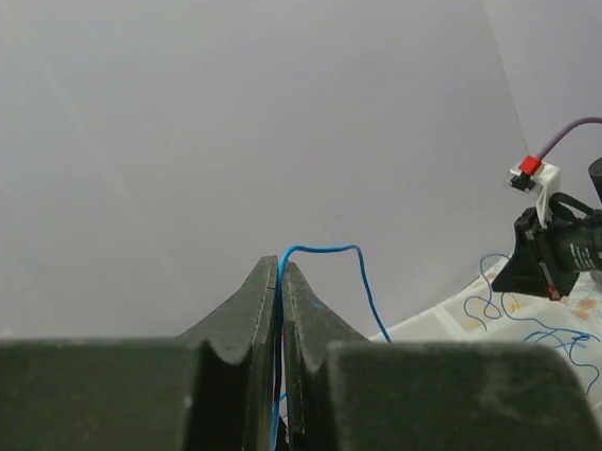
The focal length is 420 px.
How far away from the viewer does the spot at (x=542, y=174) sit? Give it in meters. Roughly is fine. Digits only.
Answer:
0.46
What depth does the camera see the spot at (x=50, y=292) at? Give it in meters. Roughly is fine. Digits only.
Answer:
0.64
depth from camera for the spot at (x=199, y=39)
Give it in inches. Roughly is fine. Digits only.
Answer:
27
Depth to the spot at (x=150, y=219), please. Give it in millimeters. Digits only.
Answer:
689
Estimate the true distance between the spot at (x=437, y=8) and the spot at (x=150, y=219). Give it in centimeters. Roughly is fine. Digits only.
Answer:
70
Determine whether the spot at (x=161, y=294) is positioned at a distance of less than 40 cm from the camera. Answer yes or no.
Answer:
No.
